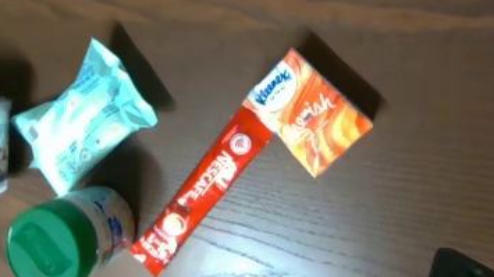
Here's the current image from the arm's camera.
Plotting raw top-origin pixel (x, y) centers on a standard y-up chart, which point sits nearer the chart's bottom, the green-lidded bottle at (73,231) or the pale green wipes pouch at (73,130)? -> The pale green wipes pouch.
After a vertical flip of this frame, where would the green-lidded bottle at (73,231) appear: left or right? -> Left.
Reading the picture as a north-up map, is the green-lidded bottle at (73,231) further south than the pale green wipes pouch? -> Yes.
